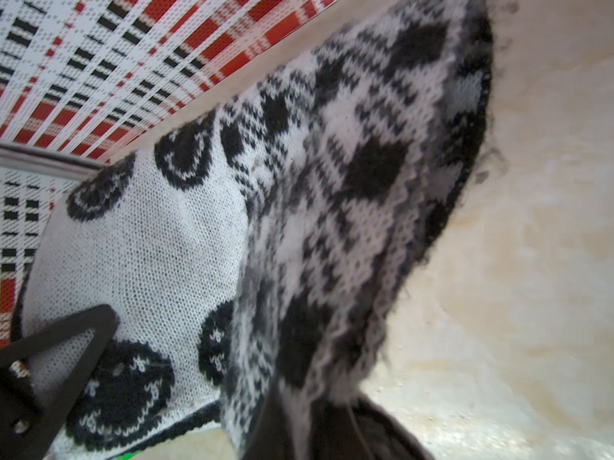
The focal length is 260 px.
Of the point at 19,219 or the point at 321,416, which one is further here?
the point at 19,219

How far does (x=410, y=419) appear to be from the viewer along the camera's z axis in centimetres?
29.2

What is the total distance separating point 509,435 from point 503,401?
27 mm

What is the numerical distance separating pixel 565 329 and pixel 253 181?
0.985 feet

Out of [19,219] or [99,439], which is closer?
[99,439]

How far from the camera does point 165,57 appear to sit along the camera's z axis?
44.0 cm

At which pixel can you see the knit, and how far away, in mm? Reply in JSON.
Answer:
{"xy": [169, 259], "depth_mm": 176}

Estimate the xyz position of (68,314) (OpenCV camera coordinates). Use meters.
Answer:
(-0.160, 0.053, 0.167)

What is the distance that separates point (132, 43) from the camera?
407 millimetres

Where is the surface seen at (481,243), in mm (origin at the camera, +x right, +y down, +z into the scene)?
(182, 13, 277)

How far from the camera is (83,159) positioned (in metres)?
0.66

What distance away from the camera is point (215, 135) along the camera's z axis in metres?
0.16

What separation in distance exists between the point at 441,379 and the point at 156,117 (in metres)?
0.68

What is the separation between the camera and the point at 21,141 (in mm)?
556

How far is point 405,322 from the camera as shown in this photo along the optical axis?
0.995 ft

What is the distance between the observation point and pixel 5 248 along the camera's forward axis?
553 mm

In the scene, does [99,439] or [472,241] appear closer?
[99,439]

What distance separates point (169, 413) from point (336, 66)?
0.22 meters
